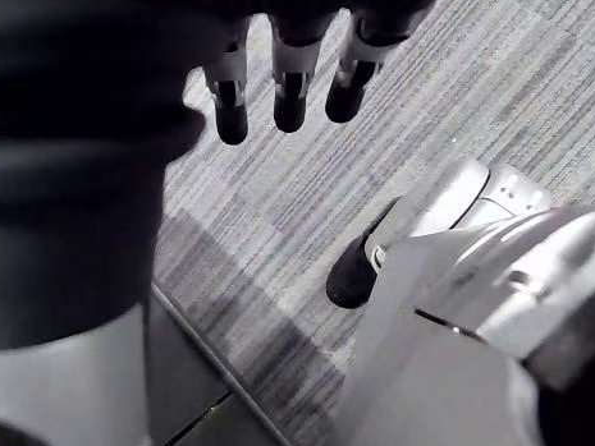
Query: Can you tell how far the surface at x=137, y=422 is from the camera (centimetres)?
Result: 8.1
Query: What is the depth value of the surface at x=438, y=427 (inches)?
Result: 3.4
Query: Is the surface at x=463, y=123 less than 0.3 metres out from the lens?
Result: Nope
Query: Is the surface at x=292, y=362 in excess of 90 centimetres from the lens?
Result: Nope
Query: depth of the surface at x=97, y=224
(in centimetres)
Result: 5.8
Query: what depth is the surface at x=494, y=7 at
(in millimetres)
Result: 559
